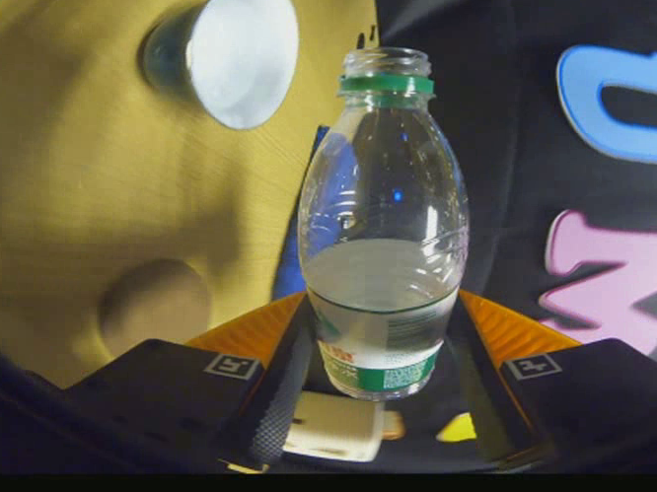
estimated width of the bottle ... 2.3 inches
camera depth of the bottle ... 3.9 inches
